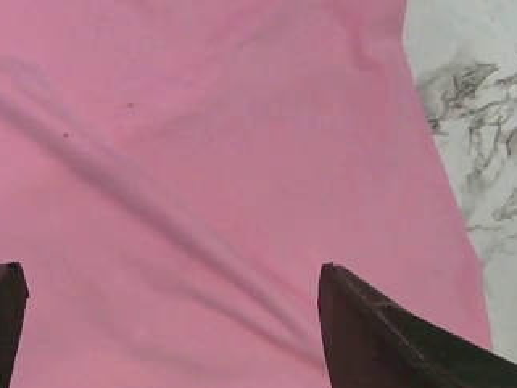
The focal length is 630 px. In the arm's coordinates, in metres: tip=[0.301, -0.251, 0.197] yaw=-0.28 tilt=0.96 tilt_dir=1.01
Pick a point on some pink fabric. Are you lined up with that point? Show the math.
Pink fabric: pixel (82, 44)
Spot straight below the gripper: (52, 249)
Error right in the image ≈ 0.014 m
Error up in the image ≈ 0.104 m
Image right, in the arm's axes = (cos(yaw), sin(yaw)) = (cos(-0.28), sin(-0.28)) = (0.961, -0.276)
Image up, in the arm's axes = (-sin(yaw), cos(yaw)) = (0.276, 0.961)
Move = error right × image right + error up × image up = 0.014 × (0.961, -0.276) + 0.104 × (0.276, 0.961) = (0.042, 0.096) m
Target = tip + move = (0.301, -0.251) + (0.042, 0.096) = (0.343, -0.155) m
Length of the move = √(0.042² + 0.096²) = 0.105 m
Lined up (within 0.02 m)? 0.105 ≥ 0.02, so no
